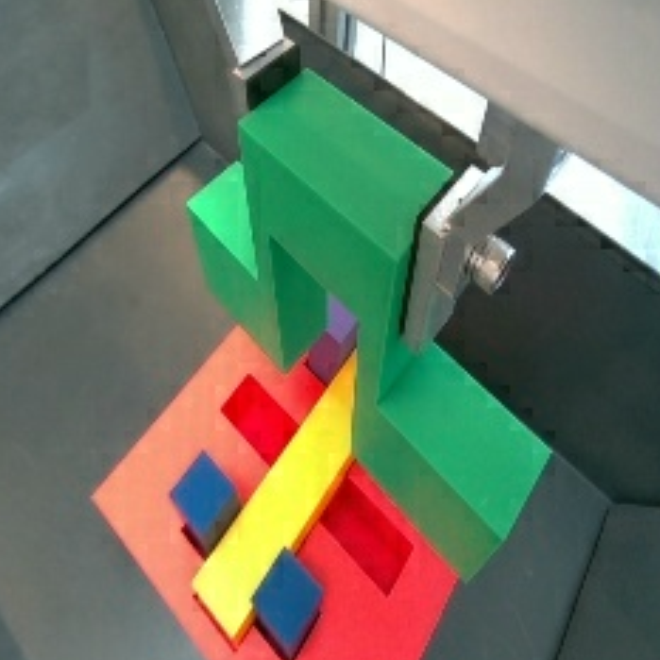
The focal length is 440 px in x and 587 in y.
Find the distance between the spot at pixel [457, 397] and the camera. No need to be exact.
6in

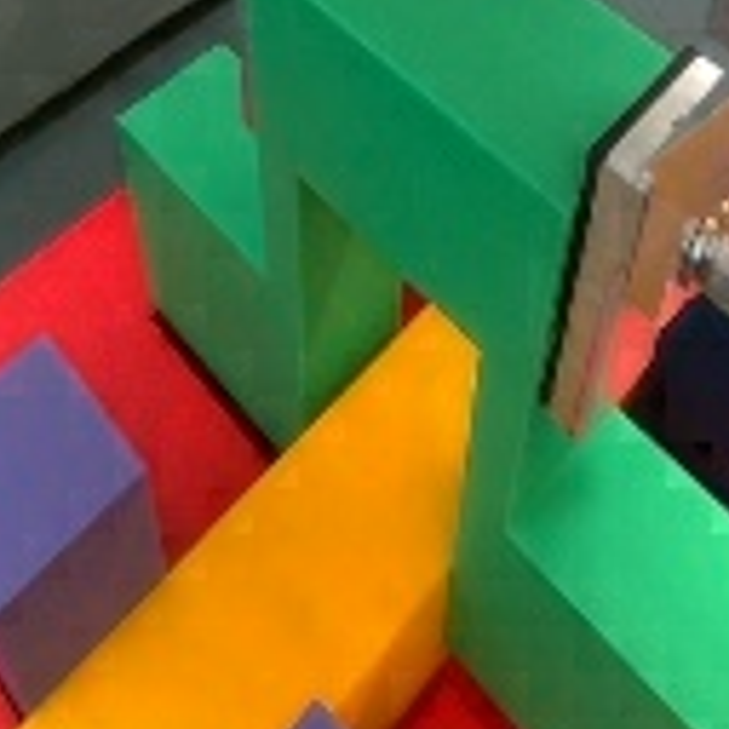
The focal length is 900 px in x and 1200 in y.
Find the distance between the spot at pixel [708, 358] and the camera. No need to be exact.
8in

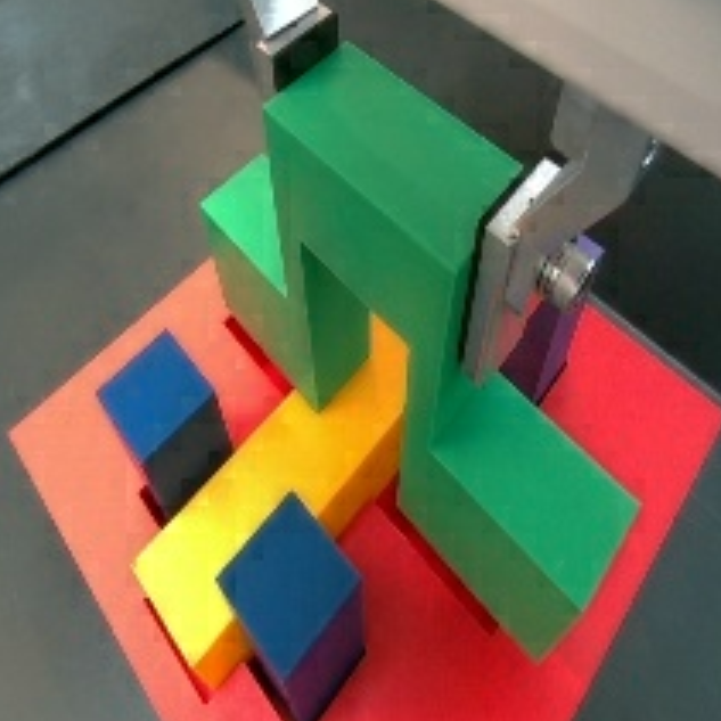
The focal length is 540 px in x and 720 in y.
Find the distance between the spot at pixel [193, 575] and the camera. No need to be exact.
7in

